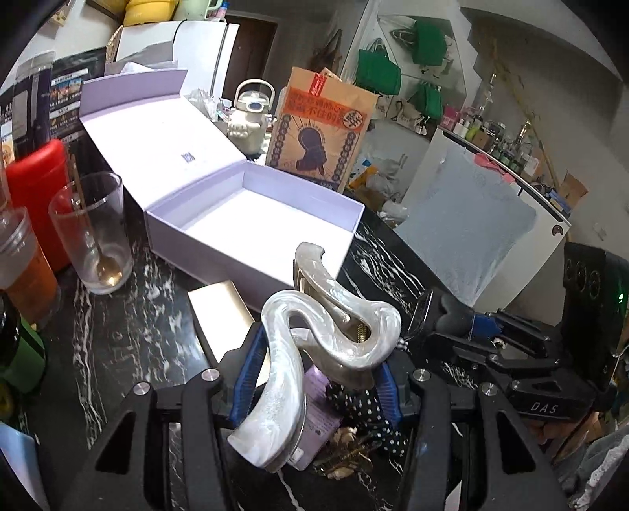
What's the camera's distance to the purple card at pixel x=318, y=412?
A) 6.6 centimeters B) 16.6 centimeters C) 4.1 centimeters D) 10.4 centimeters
B
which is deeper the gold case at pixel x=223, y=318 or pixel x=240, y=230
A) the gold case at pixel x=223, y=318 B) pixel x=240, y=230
B
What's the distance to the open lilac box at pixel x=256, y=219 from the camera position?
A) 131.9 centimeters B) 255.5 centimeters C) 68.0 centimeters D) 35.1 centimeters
D
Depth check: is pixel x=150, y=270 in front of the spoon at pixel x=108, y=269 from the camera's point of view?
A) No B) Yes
A
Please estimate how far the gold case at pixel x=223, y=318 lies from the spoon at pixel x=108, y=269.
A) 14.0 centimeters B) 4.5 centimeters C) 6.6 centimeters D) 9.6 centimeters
A
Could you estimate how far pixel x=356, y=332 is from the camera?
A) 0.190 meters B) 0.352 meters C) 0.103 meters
C
